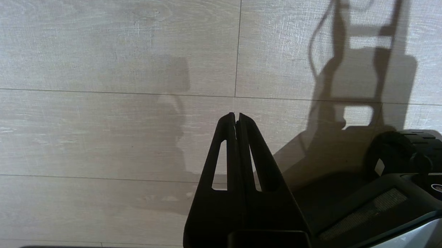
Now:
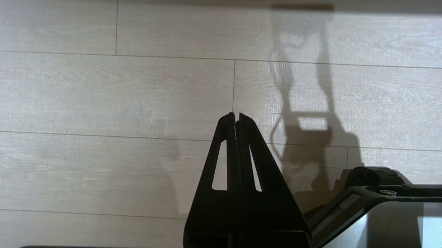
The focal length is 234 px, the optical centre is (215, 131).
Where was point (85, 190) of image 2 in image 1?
[64, 154]
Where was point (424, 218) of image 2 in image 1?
out of view
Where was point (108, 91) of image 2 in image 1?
[64, 29]
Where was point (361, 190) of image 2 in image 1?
[407, 186]
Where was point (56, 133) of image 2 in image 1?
[9, 88]
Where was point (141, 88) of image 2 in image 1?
[109, 24]
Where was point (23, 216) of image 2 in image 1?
[2, 180]
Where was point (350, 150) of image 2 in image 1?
[384, 106]
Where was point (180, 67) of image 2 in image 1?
out of view
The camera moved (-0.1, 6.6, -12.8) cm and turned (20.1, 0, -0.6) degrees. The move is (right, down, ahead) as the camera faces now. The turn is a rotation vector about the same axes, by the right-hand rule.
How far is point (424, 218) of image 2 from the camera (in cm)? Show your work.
Same point in image 1: out of view, so can't triangulate
Depth by eye ≈ 31.9 cm
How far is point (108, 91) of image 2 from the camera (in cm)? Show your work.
Same point in image 1: (64, 29)
Lens distortion: small
With the camera's turn undone = (64, 29) rotated by (-20.1, 0, 0.6) degrees = (77, 115)
Shift in x = 77 − 108 = -31 px
Pixels from centre = 77 − 215 = -138 px
Depth = (focal length × move right − pixels from centre × move ahead) ÷ shift = (234 × (-0.1) − (-138) × (-12.8)) ÷ (-31) = (-23.4 − 1766.4) ÷ (-31) = -1789.8 ÷ (-31) = 57.7 cm
